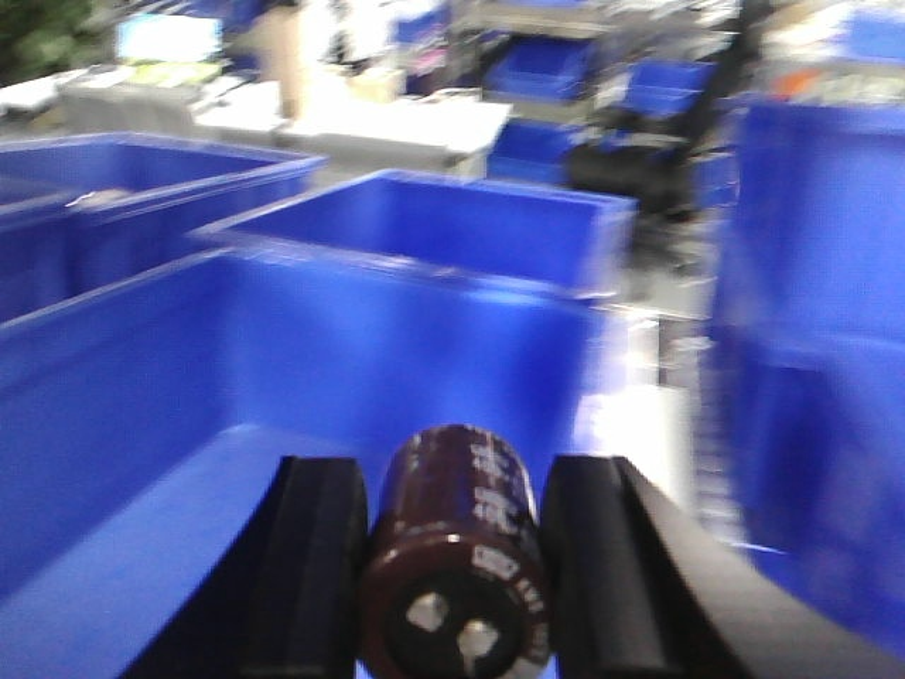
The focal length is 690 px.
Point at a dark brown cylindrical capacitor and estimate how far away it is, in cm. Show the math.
Pixel: (458, 531)
Opposite edges: (368, 551), (540, 551)
Size in the image = 540 - 368 = 172 px
Real size ≈ 2.6 cm
Distance = focal length * real size / size in the image = 690 * 2.6 / 172 = 10.4 cm
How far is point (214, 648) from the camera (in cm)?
7.5
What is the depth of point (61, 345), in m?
0.40
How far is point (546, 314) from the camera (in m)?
0.51
